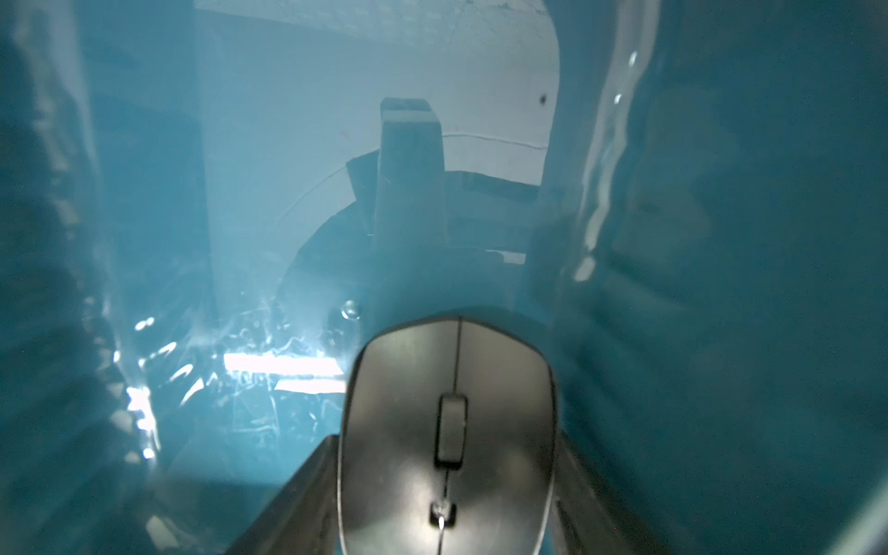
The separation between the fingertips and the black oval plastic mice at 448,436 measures 2 cm.
